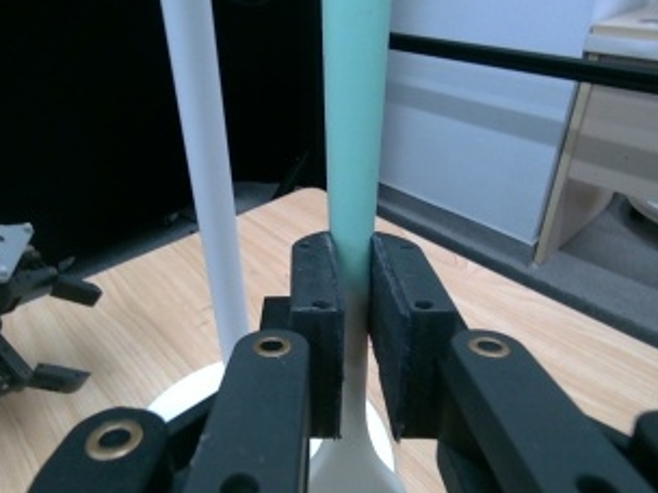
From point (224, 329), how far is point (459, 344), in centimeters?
Approx. 21.0 centimeters.
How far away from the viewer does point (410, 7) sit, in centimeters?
Approx. 151.8 centimeters.
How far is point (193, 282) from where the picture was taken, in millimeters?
Approx. 549 millimeters.
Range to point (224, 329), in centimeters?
Approx. 26.3 centimeters.
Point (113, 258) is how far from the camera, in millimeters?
Approx. 1486 millimeters.
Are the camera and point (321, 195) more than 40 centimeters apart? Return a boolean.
True
